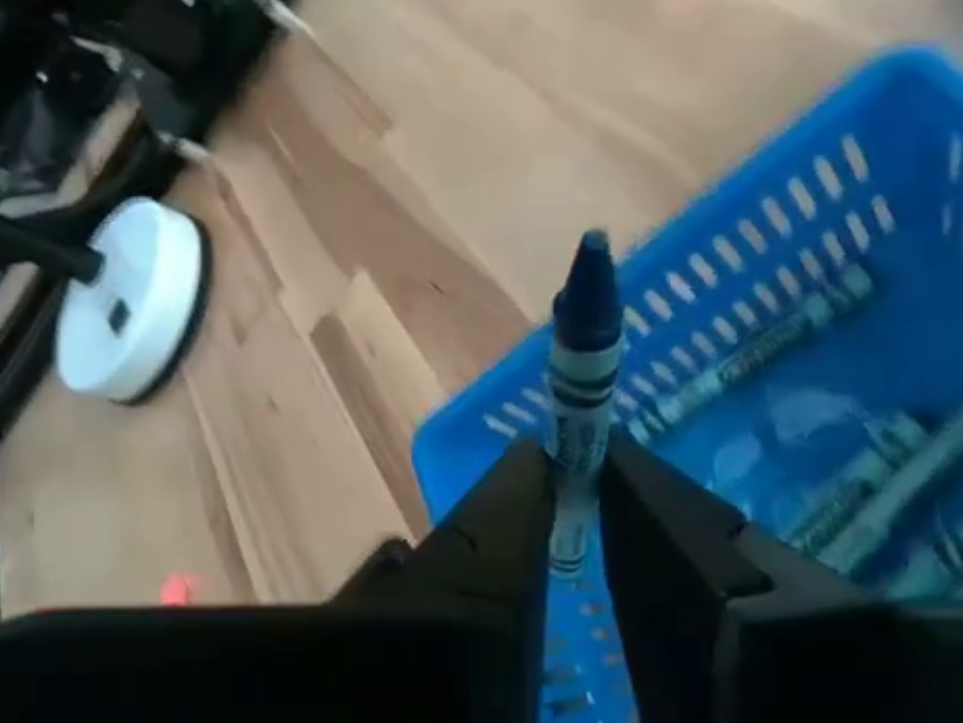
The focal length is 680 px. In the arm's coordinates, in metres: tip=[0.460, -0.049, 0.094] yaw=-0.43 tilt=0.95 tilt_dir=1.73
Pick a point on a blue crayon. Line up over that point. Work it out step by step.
Blue crayon: at (579, 358)
Where the gripper would land: (777, 523)
Gap right in the image ≈ 0.016 m, after correcting for the viewing angle (in raw pixels, the point is left of the landing spot)
Gap up in the image ≈ 0.005 m
Image right, in the arm's axes = (cos(yaw), sin(yaw)) = (cos(-0.43), sin(-0.43)) = (0.909, -0.417)
Image up, in the arm's axes = (-sin(yaw), cos(yaw)) = (0.417, 0.909)
Move = gap right × image right + gap up × image up = 0.016 × (0.909, -0.417) + 0.005 × (0.417, 0.909) = (0.017, -0.002) m
New position = tip + move = (0.460, -0.049) + (0.017, -0.002) = (0.477, -0.051) m
Distance to move = √(0.017² + (-0.002)²) = 0.017 m
Lined up before moving (within 0.02 m)? 0.017 < 0.02, so yes
